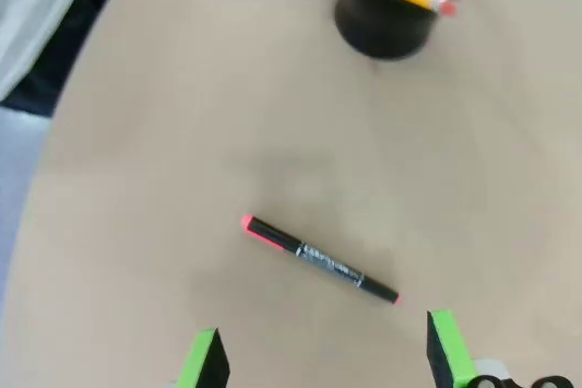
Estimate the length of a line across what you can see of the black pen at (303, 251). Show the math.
True span: about 13.6 cm
Edges: (242, 220), (399, 300)
Apparent span = sqrt((399 - 242)^2 + (300 - 220)^2) = 176 px
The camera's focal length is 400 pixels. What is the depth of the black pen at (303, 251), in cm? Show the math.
Distance = focal length * true span / apparent span = 400 * 13.6 / 176 = 30.9 cm
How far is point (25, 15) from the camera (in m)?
0.333
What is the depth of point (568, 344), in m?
0.314
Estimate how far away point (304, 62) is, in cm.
30.2
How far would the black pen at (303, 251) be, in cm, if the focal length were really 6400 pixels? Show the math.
Distance = focal length * true span / apparent span = 6400 * 13.6 / 176 = 494.5 cm
